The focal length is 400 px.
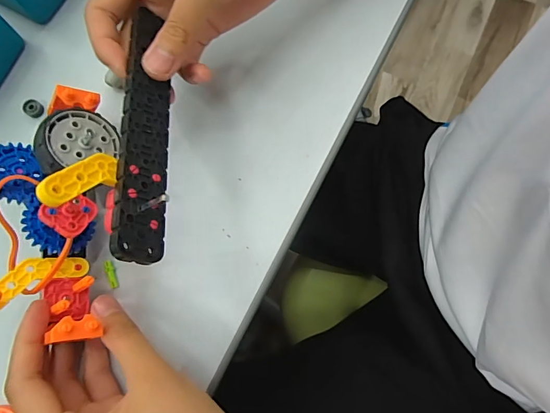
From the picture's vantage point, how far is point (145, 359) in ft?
0.69

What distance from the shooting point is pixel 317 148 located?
0.28m

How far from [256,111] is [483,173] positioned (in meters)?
0.17

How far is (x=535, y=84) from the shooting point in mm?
264

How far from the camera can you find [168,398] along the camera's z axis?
0.659 ft

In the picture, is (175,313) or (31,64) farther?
(31,64)

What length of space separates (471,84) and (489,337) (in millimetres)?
847

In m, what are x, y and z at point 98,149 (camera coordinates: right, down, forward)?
(-0.111, -0.036, 0.250)

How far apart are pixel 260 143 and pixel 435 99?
0.82m

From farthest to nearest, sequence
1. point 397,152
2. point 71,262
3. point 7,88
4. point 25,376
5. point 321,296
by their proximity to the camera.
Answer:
point 321,296 → point 397,152 → point 7,88 → point 71,262 → point 25,376

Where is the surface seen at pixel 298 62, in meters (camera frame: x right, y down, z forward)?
(0.018, -0.108, 0.299)

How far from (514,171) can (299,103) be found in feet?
0.50

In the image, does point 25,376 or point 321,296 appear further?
point 321,296

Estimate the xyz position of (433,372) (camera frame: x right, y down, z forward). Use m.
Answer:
(0.152, 0.159, 0.380)

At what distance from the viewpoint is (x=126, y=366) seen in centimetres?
20.6

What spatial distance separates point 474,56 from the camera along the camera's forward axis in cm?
99.0

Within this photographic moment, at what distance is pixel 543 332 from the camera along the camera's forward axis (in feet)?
0.79

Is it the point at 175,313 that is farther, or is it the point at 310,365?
the point at 310,365

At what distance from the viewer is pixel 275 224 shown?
0.28 meters

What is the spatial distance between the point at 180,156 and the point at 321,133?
0.336 feet

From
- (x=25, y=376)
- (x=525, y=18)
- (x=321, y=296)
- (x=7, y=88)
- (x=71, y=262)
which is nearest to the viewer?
(x=25, y=376)

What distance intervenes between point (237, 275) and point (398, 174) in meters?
0.24

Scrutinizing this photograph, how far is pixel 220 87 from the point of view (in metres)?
0.29
